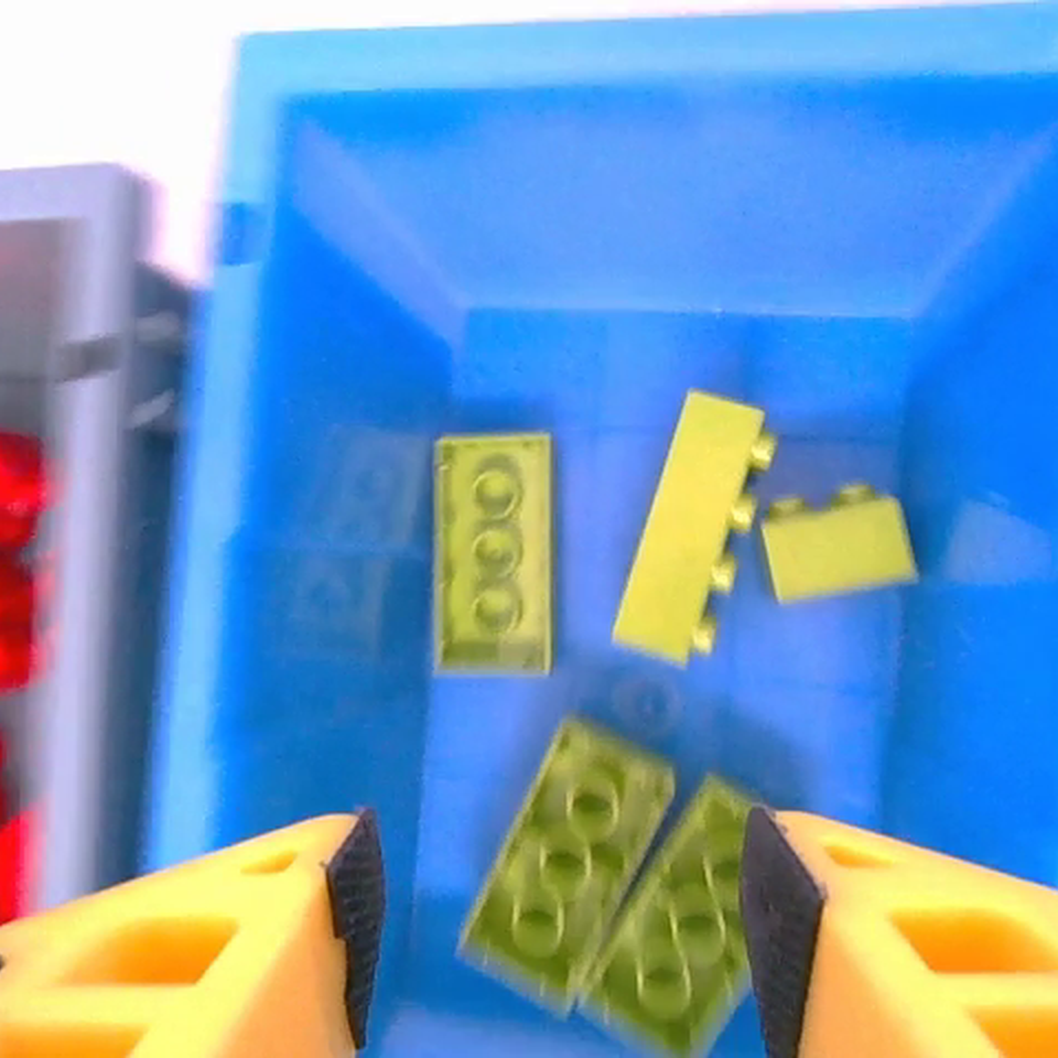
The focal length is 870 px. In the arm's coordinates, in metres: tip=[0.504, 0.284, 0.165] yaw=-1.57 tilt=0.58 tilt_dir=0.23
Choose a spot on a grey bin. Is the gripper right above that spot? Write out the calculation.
Grey bin: at (12, 309)
Spot straight below the gripper: (638, 715)
Offset right in the picture ≈ -0.134 m
Offset up in the picture ≈ 0.097 m
Picture right, in the arm's axes = (cos(yaw), sin(yaw)) = (cos(-1.57), sin(-1.57)) = (0.001, -1.000)
Picture up, in the arm's axes = (-sin(yaw), cos(yaw)) = (1.000, 0.001)
Move = offset right × picture right + offset up × picture up = -0.134 × (0.001, -1.000) + 0.097 × (1.000, 0.001) = (0.097, 0.134) m
Target = tip + move = (0.504, 0.284) + (0.097, 0.134) = (0.601, 0.418) m
Distance to move = √(0.097² + 0.134²) = 0.165 m
Lined up (within 0.02 m)? 0.165 ≥ 0.02, so no
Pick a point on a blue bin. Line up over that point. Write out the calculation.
Blue bin: at (951, 236)
Spot straight below the gripper: (638, 715)
Offset right in the picture ≈ 0.070 m
Offset up in the picture ≈ 0.102 m
Picture right, in the arm's axes = (cos(yaw), sin(yaw)) = (cos(-1.57), sin(-1.57)) = (0.001, -1.000)
Picture up, in the arm's axes = (-sin(yaw), cos(yaw)) = (1.000, 0.001)
Move = offset right × picture right + offset up × picture up = 0.070 × (0.001, -1.000) + 0.102 × (1.000, 0.001) = (0.102, -0.070) m
Target = tip + move = (0.504, 0.284) + (0.102, -0.070) = (0.606, 0.214) m
Distance to move = √(0.102² + (-0.070)²) = 0.124 m
Lined up before the move (within 0.02 m)? 0.124 ≥ 0.02, so no
